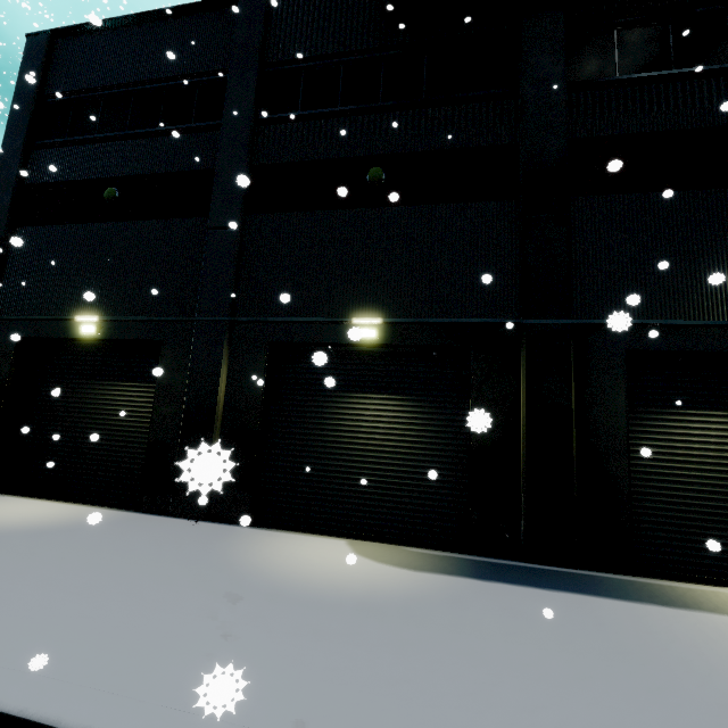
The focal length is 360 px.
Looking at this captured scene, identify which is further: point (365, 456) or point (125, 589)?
point (365, 456)

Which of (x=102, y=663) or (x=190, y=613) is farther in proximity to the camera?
(x=190, y=613)

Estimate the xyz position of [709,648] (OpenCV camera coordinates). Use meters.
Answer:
(4.34, 3.58, 4.57)

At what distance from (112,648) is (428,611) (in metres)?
3.79

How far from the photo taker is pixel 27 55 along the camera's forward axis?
1236 centimetres

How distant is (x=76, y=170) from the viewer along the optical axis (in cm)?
1138

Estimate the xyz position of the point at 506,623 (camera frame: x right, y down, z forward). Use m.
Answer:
(1.90, 3.47, 4.86)

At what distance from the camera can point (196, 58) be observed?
11.2 m

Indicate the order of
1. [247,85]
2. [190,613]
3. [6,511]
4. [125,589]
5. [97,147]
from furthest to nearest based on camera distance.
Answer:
1. [97,147]
2. [247,85]
3. [6,511]
4. [125,589]
5. [190,613]

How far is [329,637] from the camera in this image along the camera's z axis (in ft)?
14.2

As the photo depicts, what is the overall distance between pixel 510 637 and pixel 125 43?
60.2 ft

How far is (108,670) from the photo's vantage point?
3543mm

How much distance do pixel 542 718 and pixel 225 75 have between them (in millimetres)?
15100

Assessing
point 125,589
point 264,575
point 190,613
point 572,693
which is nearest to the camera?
point 572,693

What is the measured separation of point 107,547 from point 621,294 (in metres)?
11.3

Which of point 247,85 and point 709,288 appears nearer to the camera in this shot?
point 709,288

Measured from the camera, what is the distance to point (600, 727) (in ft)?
10.6

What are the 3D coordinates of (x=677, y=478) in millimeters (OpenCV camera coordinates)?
(6323, 2306, 7344)

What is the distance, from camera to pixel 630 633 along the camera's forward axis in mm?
4816

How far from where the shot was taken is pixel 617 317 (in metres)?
2.00

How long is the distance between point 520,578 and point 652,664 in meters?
2.28

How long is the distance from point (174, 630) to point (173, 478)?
546cm

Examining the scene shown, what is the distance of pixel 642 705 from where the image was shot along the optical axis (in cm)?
353
